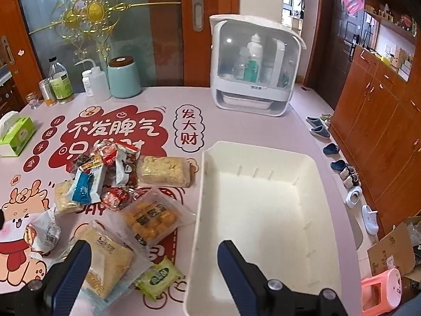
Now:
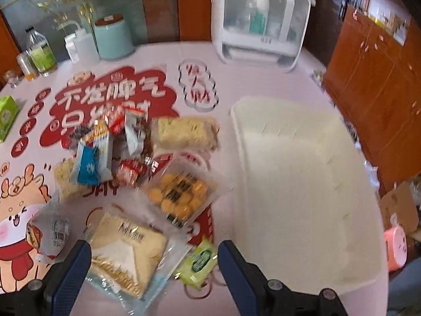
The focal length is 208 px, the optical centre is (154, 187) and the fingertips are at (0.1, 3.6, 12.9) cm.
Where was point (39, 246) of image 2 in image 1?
[32, 243]
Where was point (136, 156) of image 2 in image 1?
[121, 186]
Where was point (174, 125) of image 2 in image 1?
[157, 162]
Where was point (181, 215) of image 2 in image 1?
[147, 236]
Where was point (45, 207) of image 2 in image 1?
[43, 216]
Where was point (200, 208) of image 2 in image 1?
[164, 232]
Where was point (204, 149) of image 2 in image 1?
[180, 185]
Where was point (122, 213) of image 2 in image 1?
[103, 230]
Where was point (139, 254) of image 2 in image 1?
[108, 263]
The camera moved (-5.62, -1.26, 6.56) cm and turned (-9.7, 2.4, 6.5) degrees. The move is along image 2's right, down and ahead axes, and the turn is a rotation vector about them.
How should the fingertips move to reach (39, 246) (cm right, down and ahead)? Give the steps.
Same point in image 1: (32, 243)
Lens distortion: too large to triangulate
Depth: about 24.8 cm
Right of the camera: about -15.9 cm
Down from the camera: about 8.2 cm
Offset = (right, down, depth) - fingertips = (-15.9, 8.2, 24.8) - (0.1, 3.6, 12.9) = (-16.0, 4.6, 11.9) cm
Between the fingers? no
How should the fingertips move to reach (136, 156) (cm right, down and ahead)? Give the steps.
Same point in image 1: (121, 186)
Lens distortion: small
Corrected for the turn = (121, 186) rotated by (9.7, -2.4, -6.5) degrees = (110, 155)
Disparity in x = 110 - 136 = -26 px
Pixels from centre = 110 - 154 = -44 px
Depth = (focal length * move right - pixels from centre * move ahead) / disparity = (208 * (-5.62) - (-44) * 6.56) / (-26) = (-1168.96 - (-288.64)) / (-26) = -880.32 / (-26) = 33.9 cm
Right of the camera = (x - centre x) * depth / focal length = (136 - 154) * 33.9 / 208 = -2.9 cm
Down from the camera = (y - centre y) * depth / focal length = (156 - 187) * 33.9 / 208 = -5.1 cm
Offset = (right, down, depth) - fingertips = (-2.9, -5.1, 33.9) - (0.1, 3.6, 12.9) = (-3.0, -8.7, 21.0) cm
Between the fingers? no
